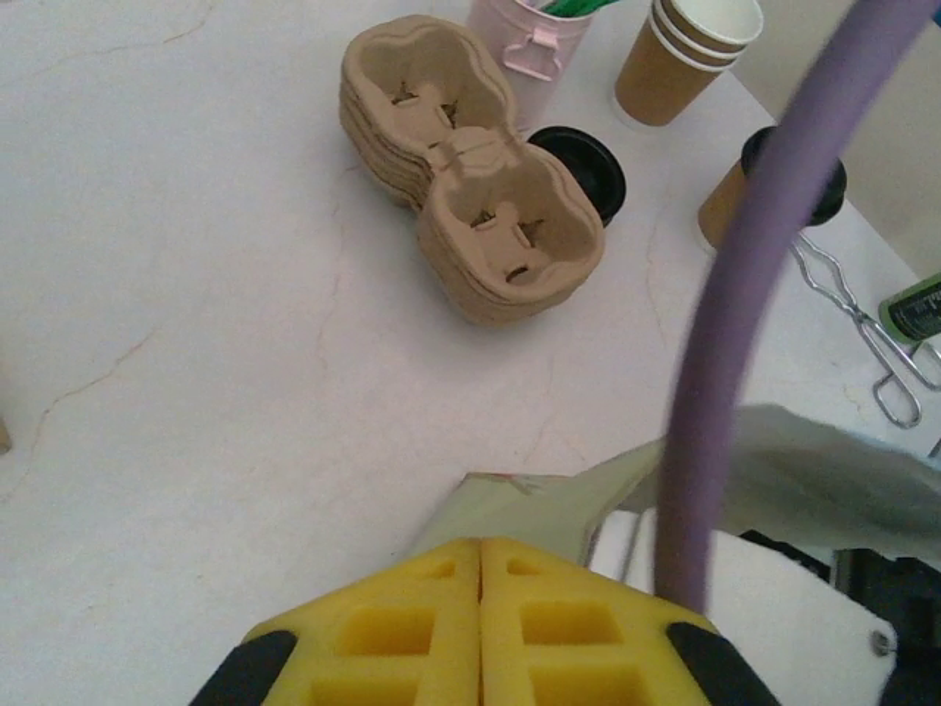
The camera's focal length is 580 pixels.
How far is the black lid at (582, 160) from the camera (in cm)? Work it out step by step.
Real span ≈ 8.4 cm
Opposite edges: (552, 127), (622, 204)
Span in pixels = sqrt((622 - 552)^2 + (204 - 127)^2) = 104 px
Distance = focal length * real span / span in pixels = 580 * 8.4 / 104 = 46.8 cm
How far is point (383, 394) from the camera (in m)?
0.39
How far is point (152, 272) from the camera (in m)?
0.37
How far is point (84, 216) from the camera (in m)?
0.37
